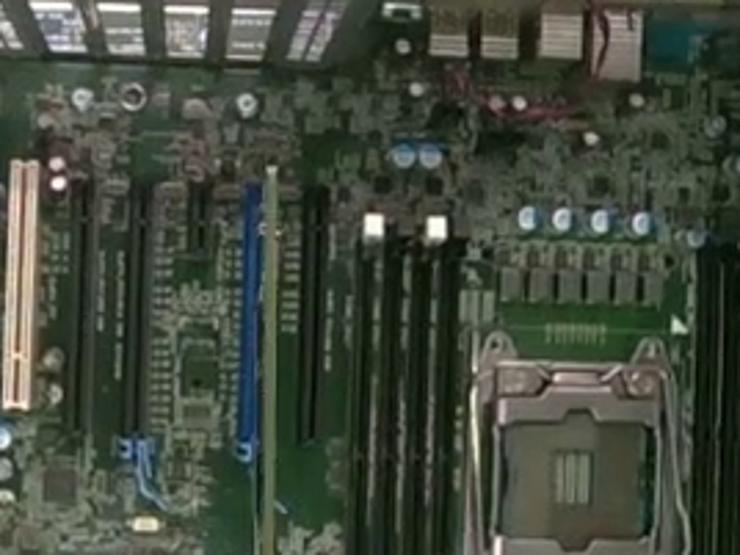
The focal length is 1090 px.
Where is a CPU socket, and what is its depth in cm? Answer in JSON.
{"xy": [575, 443], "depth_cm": 38.6}
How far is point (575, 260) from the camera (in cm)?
39.0
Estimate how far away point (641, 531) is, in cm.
38.7
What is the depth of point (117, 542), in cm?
38.3
